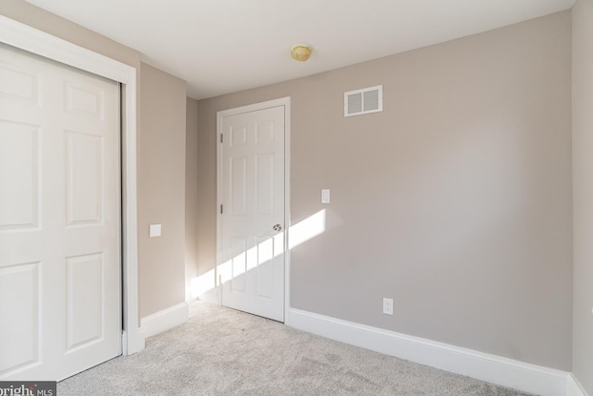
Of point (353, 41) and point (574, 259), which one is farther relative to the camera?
point (353, 41)

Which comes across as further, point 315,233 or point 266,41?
point 315,233

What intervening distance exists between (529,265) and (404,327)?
3.15 feet

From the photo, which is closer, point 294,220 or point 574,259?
point 574,259

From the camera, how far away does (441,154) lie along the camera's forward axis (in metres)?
2.16

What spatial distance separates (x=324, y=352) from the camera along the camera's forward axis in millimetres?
2340

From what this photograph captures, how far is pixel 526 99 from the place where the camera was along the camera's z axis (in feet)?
6.22

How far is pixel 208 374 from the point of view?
2.02 meters

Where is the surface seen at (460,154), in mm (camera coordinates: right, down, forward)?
(1165, -312, 2095)

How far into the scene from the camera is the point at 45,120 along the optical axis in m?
1.84

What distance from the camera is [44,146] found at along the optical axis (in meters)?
1.83

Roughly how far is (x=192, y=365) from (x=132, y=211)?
124 cm

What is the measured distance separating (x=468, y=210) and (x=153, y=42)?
2.60 metres

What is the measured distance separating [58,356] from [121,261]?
2.22 feet

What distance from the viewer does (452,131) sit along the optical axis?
83.5 inches

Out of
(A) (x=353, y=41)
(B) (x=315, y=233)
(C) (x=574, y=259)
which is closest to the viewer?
(C) (x=574, y=259)

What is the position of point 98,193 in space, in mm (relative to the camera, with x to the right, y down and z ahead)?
(-1432, -34, 2116)

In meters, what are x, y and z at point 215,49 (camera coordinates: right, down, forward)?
(-0.63, -1.17, 2.30)

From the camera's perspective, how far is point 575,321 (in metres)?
1.74

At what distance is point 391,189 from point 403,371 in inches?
52.3

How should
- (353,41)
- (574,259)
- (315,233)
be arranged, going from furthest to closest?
(315,233), (353,41), (574,259)

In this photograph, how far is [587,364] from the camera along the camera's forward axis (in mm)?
1579

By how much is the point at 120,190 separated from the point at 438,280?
2497 millimetres
